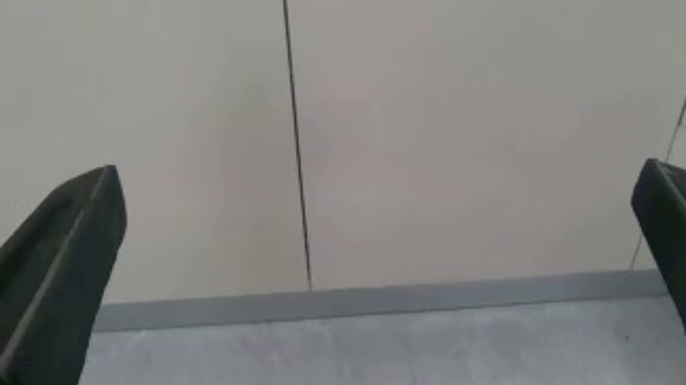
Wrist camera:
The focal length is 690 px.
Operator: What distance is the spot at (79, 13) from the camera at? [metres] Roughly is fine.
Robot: 0.62 metres
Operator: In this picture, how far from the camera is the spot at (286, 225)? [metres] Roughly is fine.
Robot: 0.80 metres
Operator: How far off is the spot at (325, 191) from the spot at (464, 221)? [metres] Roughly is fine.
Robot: 0.17 metres
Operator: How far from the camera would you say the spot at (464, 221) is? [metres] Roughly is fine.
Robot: 0.82 metres
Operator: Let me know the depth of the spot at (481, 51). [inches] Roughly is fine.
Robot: 27 inches
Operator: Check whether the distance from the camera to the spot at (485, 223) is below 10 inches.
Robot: No
